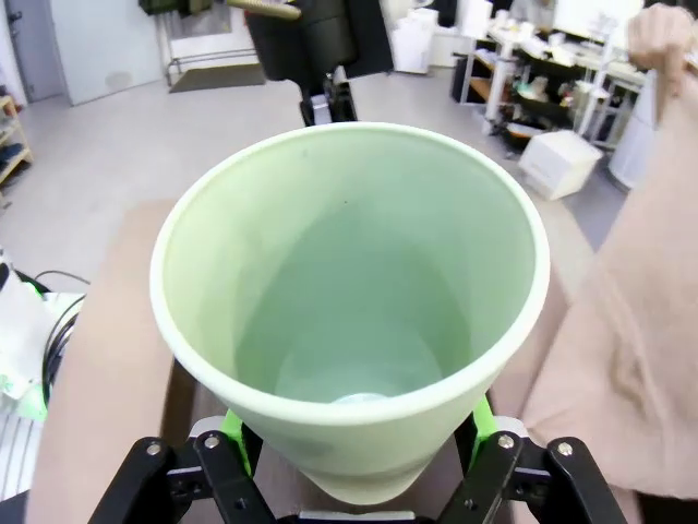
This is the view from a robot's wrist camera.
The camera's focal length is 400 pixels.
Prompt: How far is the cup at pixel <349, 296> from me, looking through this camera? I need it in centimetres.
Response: 15

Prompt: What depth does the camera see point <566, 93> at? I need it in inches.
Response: 86

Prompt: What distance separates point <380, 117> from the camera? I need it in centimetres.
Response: 261

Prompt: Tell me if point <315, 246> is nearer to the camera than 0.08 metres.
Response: No

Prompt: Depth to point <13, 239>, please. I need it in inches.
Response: 66

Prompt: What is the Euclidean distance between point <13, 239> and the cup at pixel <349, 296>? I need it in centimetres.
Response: 251

